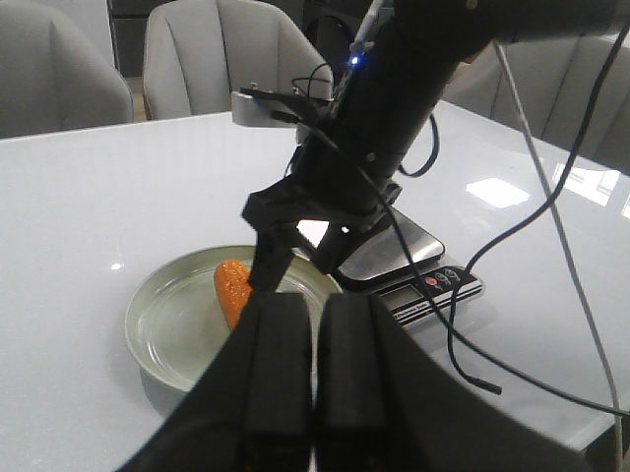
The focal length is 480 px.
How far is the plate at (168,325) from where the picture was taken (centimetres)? Around 43.8 centimetres.
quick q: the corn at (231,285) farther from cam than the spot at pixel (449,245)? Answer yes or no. No
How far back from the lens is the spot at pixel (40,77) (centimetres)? Approximately 100.8 centimetres.
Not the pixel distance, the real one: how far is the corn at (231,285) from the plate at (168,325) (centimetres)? I'd say 6.7 centimetres.
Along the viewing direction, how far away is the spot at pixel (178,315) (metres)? 0.451 metres from the camera.
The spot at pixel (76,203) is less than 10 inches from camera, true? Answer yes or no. No
